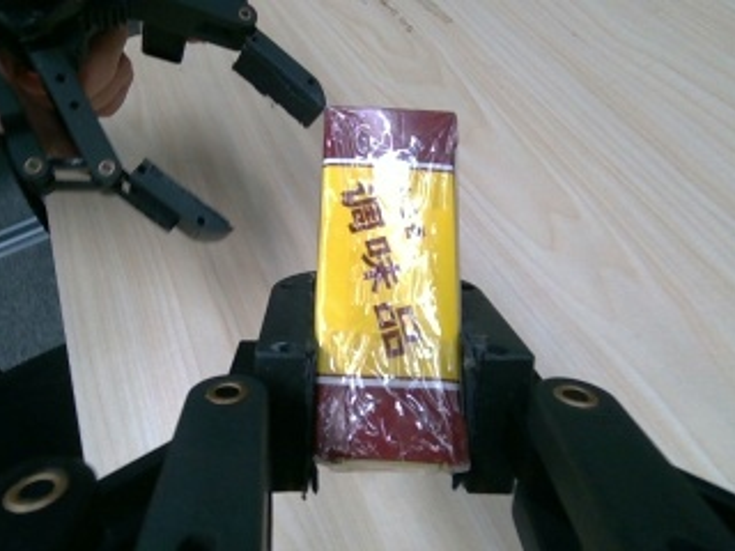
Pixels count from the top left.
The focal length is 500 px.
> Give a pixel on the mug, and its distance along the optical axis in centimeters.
The camera can't see the mug from here.
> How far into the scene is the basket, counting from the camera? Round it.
I can't see the basket here.
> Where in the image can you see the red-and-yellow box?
(389, 285)
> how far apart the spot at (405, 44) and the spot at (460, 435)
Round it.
About 31 centimeters
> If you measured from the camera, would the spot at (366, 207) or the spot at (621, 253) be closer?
The spot at (366, 207)
